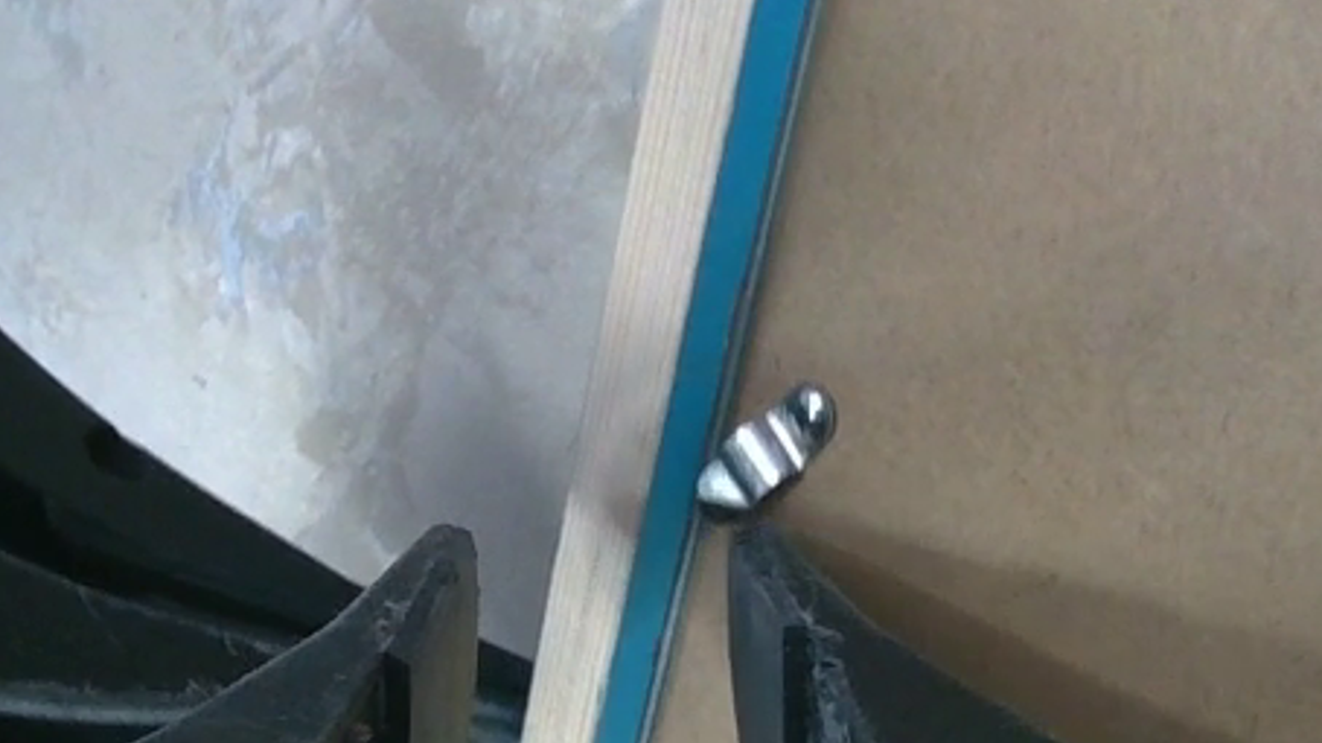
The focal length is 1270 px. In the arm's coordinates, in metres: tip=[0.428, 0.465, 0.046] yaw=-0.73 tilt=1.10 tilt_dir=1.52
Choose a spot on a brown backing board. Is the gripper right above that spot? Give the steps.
Brown backing board: at (1291, 298)
Where the gripper would land: (657, 539)
Offset right in the image ≈ 0.068 m
Offset up in the image ≈ 0.031 m
Image right, in the arm's axes = (cos(yaw), sin(yaw)) = (cos(-0.73), sin(-0.73)) = (0.745, -0.667)
Image up, in the arm's axes = (-sin(yaw), cos(yaw)) = (0.667, 0.745)
Move = offset right · image right + offset up · image up = 0.068 · (0.745, -0.667) + 0.031 · (0.667, 0.745) = (0.071, -0.022) m
New position = tip + move = (0.428, 0.465) + (0.071, -0.022) = (0.499, 0.443) m
Distance to move = √(0.071² + (-0.022)²) = 0.074 m
Lined up (within 0.02 m)? 0.074 ≥ 0.02, so no
